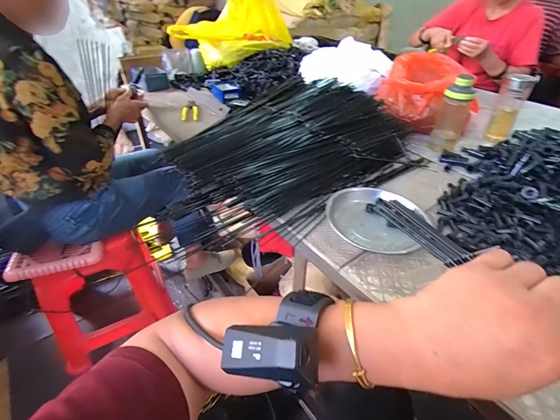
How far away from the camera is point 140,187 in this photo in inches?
40.23

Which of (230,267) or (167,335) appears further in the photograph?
(230,267)

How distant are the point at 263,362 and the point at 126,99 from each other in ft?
3.561

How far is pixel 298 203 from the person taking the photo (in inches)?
24.03

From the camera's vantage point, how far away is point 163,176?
1.086 m

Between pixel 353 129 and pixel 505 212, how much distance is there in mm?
373

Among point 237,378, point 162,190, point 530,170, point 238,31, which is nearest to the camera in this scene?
point 237,378

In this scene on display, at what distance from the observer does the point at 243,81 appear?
116.4cm

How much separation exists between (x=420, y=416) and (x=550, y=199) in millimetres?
782

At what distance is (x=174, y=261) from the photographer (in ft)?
5.022

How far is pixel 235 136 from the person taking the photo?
75.1cm

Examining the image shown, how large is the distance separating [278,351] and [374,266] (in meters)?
0.351

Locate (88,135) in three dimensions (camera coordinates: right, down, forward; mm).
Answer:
(-526, -206, 833)

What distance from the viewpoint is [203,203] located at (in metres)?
0.580

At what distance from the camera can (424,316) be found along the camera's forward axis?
0.205 m

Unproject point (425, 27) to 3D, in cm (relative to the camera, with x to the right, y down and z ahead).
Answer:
(77.3, -96.9, 160.7)

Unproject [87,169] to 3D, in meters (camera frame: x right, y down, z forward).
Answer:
(-0.526, -0.112, 0.830)

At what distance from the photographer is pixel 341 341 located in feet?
0.716

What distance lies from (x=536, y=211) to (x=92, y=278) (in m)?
1.643

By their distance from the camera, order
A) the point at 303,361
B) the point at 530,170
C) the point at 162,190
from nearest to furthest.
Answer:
the point at 303,361
the point at 530,170
the point at 162,190

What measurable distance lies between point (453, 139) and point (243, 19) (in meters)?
1.003

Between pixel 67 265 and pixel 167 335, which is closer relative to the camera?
pixel 167 335

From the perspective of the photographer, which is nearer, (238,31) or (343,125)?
(343,125)
